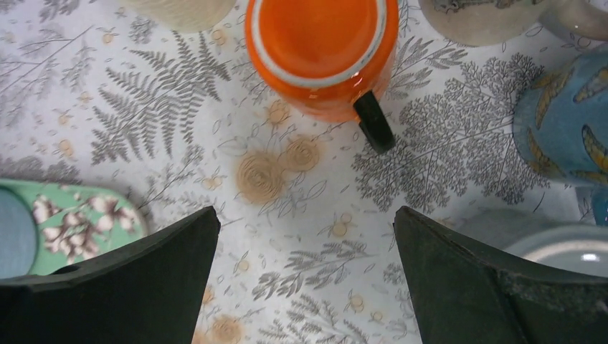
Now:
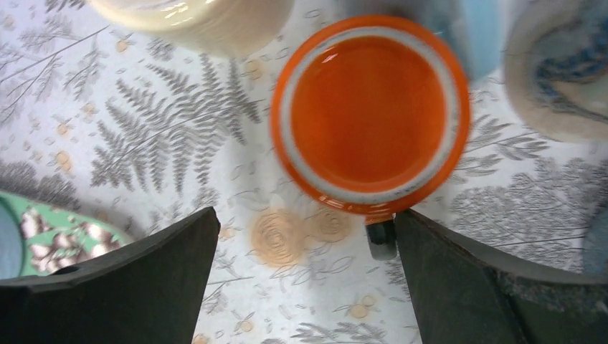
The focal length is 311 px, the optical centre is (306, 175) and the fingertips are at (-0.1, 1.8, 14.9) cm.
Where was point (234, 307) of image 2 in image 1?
[230, 250]
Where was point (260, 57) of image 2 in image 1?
[223, 26]
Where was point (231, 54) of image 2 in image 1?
[199, 28]
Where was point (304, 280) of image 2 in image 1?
[287, 211]
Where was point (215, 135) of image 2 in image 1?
[194, 98]
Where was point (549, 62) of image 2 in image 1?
out of view
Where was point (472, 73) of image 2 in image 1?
out of view
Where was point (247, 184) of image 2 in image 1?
[227, 135]
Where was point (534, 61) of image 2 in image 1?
out of view
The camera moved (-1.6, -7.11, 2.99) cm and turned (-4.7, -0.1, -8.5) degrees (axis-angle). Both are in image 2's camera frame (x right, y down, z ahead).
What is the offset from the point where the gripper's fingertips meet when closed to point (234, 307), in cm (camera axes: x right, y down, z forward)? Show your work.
Match in image 1: (230, 250)
Lens distortion: small
Without the rotation = (230, 250) rotated by (4.7, 0.1, 8.5) degrees = (223, 212)
Disparity in y = 212 − 307 = -95 px
Pixels from centre = 212 − 175 = 37 px
Depth = (focal length × move down − pixels from centre × move ahead) / disparity = (311 × (-7.11) − 37 × 2.99) / (-95) = (-2211.21 − 110.63) / (-95) = -2321.84 / (-95) = 24.4 cm
Right of the camera ≈ -5.8 cm
Down from the camera ≈ 10.4 cm
From the fingertips = (right, down, depth) − fingertips = (-5.8, 10.4, 24.4) − (-0.1, 1.8, 14.9) = (-5.7, 8.6, 9.5) cm
If I closed now, would that point be between the fingertips? no
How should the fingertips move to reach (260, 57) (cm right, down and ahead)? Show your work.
Match in image 1: (223, 26)
Lens distortion: small
Without the rotation = (223, 26) rotated by (4.7, 0.1, 8.5) degrees = (246, -18)
Disparity in y = -18 − 57 = -75 px
Pixels from centre = -18 − 175 = -193 px
Depth = (focal length × move down − pixels from centre × move ahead) / disparity = (311 × (-7.11) − (-193) × 2.99) / (-75) = (-2211.21 − (-577.07)) / (-75) = -1634.14 / (-75) = 21.8 cm
Right of the camera = (x − centre x) × depth / focal length = (260 − 306) × 21.8 / 311 = -3.2 cm
Down from the camera = (y − centre y) × depth / focal length = (57 − 175) × 21.8 / 311 = -8.3 cm
From the fingertips = (right, down, depth) − fingertips = (-3.2, -8.3, 21.8) − (-0.1, 1.8, 14.9) = (-3.1, -10.1, 6.9) cm
If I closed now, would that point be between the fingertips? no
